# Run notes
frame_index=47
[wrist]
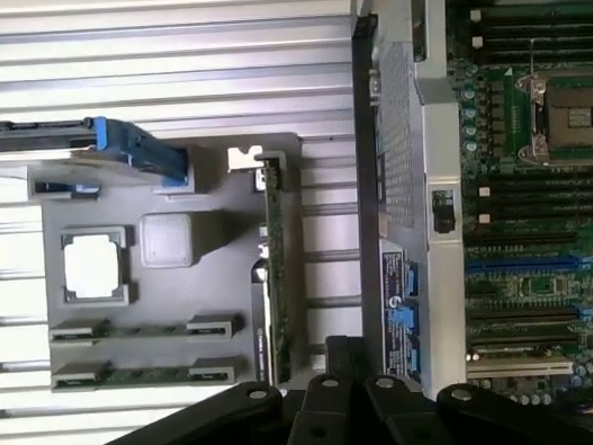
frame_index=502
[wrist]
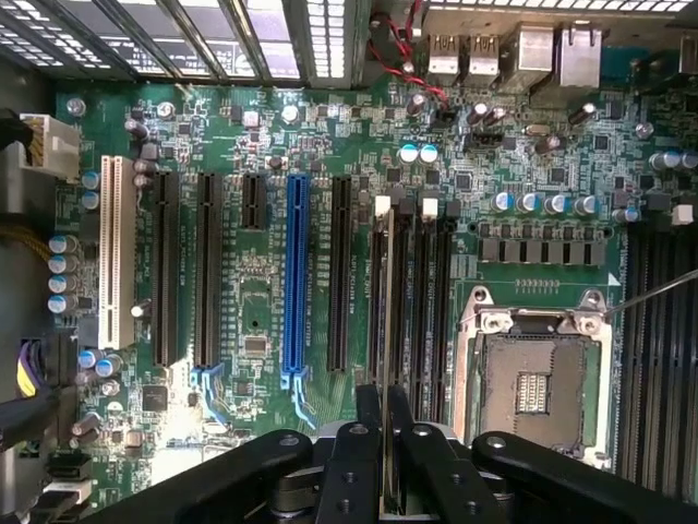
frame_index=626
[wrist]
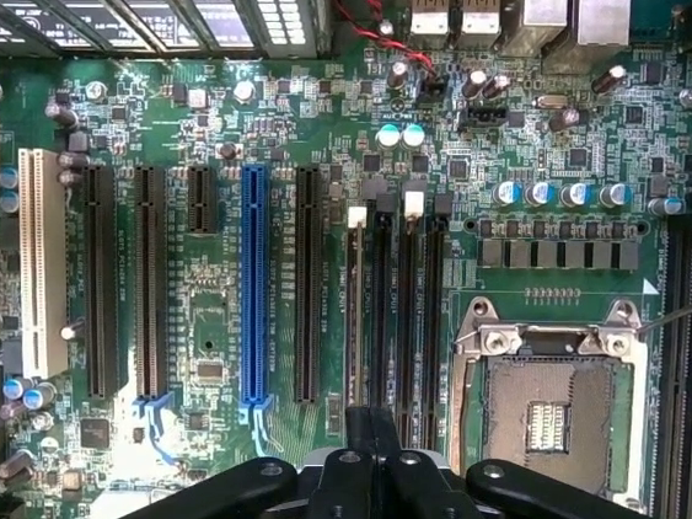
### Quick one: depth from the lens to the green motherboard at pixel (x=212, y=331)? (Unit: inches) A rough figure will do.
8

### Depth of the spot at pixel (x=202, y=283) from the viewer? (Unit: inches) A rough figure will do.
8

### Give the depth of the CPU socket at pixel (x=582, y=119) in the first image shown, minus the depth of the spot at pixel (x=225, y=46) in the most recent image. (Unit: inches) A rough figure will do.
6

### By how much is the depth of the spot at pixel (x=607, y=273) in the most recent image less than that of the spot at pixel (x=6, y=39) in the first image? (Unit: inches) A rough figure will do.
8

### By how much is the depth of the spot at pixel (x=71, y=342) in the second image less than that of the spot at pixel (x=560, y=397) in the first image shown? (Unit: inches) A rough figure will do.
6

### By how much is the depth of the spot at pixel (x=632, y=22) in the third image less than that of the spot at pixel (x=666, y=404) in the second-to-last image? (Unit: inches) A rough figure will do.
1

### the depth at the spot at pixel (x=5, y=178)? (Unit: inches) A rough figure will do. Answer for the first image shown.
15

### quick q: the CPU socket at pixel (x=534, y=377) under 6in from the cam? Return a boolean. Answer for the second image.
false

